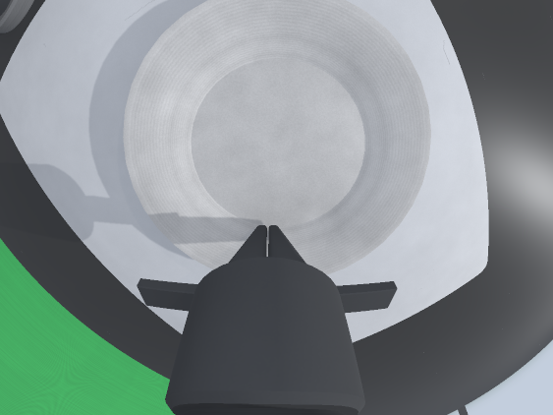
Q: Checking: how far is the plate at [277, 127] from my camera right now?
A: 0.127 meters.
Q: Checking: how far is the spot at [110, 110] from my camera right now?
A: 0.120 meters.
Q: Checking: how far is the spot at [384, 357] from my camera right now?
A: 0.259 meters.
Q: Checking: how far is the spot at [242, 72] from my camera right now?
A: 0.113 meters.
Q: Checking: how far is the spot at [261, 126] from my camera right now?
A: 0.126 meters.
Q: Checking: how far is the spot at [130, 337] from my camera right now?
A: 0.237 meters.
